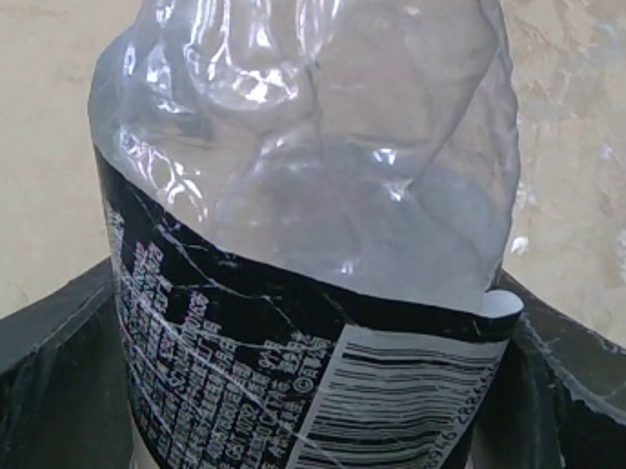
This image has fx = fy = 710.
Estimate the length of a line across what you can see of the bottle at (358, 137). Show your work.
Real size ≈ 5.0 cm
Edge pixels: (96, 143), (516, 134)
Apparent size = sqrt((516 - 96)^2 + (143 - 134)^2) = 420 px
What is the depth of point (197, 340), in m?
0.080
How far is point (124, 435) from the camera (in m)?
0.118
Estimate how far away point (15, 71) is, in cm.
54.1
